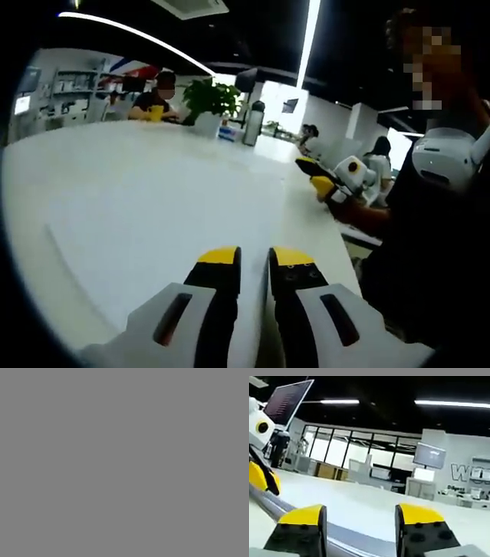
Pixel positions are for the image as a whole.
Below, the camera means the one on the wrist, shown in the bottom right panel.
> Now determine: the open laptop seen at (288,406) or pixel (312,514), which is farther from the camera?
I'd go with the open laptop seen at (288,406).
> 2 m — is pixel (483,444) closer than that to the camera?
No.
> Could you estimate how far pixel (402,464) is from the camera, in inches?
Somewhere near 216.6 in.
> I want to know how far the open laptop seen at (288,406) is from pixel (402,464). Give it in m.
Just about 4.999 m.
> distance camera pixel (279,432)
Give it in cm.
I'd estimate 60.9 cm.
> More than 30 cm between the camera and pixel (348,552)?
No.
